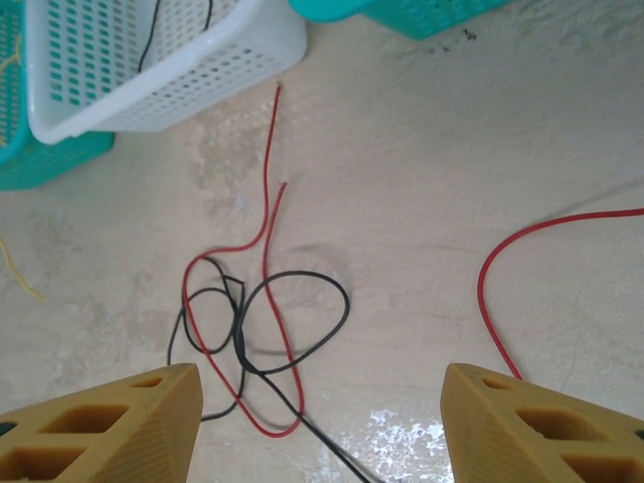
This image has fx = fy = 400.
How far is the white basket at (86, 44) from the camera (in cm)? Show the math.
Actual span ≈ 22.3 cm
Opposite edges: (27, 71), (278, 71)
Span in pixels = 278 - 27 = 251 px
Depth = focal length * actual span / span in pixels = 400 * 22.3 / 251 = 35.5 cm
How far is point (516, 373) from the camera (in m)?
0.225
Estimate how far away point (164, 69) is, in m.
0.250
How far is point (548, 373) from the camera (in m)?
0.221
